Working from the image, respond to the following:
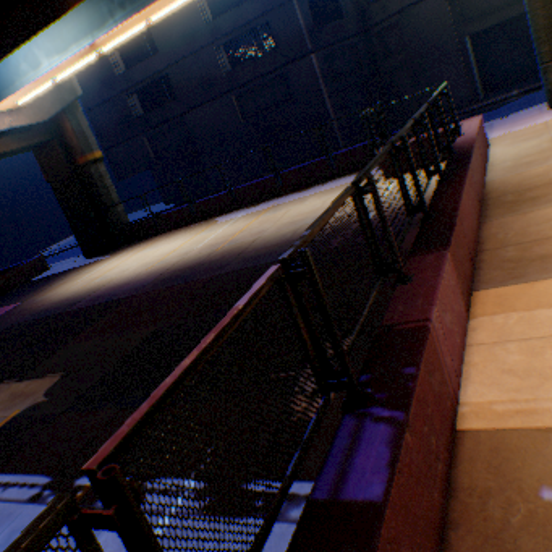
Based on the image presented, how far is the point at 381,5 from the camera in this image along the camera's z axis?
29.1m

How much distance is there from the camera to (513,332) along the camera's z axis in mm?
6190

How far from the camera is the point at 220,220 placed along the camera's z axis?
72.5ft

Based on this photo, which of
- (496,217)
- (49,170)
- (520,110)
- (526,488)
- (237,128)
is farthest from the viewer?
(237,128)

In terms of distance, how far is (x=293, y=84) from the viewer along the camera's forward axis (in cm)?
3098

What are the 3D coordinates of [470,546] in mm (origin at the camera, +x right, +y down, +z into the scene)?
(1307, 1873, 3771)

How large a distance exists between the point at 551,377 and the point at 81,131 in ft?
81.1

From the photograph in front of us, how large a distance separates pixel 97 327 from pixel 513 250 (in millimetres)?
9424

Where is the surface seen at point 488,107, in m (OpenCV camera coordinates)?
(10.01, -8.18, 26.88)

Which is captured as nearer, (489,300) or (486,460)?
(486,460)

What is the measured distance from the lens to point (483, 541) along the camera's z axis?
3.78 meters

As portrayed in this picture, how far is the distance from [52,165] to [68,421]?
67.8 feet

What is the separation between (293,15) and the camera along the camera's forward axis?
29.5m

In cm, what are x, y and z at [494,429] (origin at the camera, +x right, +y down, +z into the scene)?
(186, 134, 480)

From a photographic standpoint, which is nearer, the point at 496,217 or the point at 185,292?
the point at 496,217

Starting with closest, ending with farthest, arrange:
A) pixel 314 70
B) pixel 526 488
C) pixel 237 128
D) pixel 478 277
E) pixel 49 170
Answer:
pixel 526 488, pixel 478 277, pixel 49 170, pixel 314 70, pixel 237 128

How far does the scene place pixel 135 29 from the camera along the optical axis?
56.9 ft

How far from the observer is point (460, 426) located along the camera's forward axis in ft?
16.3

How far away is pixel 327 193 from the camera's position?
18792 mm

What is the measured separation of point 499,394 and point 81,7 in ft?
57.2

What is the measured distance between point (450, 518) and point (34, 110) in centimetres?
2345

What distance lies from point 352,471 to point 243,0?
105 ft

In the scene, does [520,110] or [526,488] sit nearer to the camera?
[526,488]
